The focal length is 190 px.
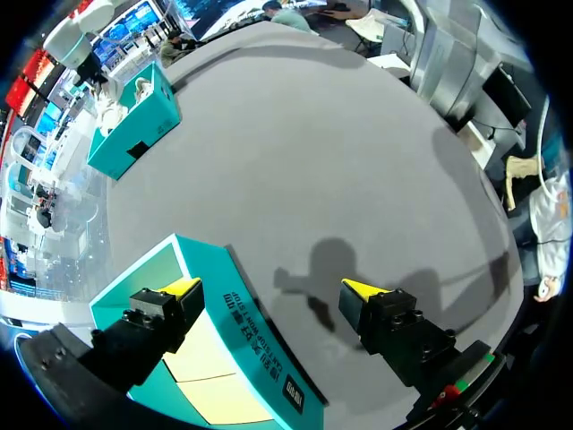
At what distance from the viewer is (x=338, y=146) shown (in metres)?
0.339

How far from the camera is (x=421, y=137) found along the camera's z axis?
31.3cm

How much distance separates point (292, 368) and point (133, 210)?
0.508 m

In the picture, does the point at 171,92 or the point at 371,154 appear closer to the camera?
the point at 371,154

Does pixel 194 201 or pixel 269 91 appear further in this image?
pixel 269 91

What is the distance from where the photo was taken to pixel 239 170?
36.1 centimetres

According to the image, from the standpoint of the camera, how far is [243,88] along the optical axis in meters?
0.438

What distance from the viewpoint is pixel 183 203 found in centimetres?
36.4

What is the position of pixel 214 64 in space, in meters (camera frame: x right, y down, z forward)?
(-0.256, -0.582, 0.527)

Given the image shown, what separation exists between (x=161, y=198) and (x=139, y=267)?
23.8 cm

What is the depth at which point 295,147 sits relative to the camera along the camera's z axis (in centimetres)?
35.4

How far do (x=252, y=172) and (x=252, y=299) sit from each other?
0.755 ft

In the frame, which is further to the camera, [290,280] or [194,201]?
[194,201]

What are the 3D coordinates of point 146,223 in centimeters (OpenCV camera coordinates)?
(-32.2, 2.1, 37.2)

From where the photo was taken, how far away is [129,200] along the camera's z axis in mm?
406

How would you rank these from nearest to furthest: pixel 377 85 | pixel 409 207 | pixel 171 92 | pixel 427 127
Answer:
pixel 409 207 → pixel 427 127 → pixel 377 85 → pixel 171 92

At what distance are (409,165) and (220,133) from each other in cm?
41.7

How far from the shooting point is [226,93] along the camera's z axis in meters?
0.444

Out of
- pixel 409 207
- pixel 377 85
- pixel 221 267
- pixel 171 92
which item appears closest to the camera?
pixel 221 267

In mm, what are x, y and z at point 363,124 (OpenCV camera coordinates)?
(175, -191, 344)

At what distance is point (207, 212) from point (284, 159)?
18.0cm

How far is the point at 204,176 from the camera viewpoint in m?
0.373

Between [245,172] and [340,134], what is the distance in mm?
205
